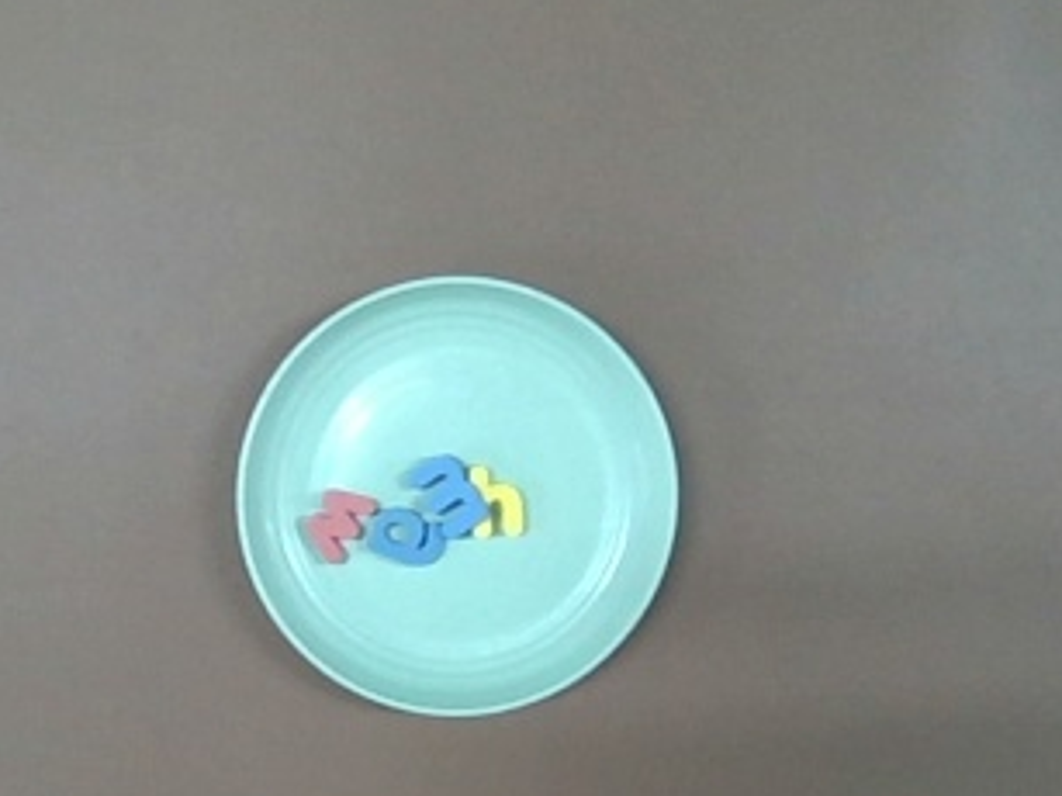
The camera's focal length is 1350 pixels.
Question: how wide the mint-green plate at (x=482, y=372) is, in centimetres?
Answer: 20.0 cm

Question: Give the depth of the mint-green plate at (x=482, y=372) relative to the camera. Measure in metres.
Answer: 0.622 m

